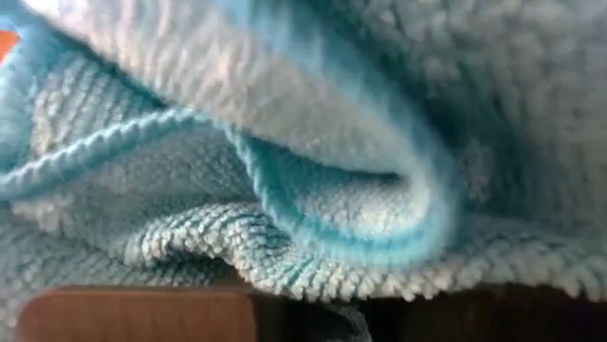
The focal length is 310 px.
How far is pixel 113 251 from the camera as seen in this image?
7.9cm

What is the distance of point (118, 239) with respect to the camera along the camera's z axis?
79 mm
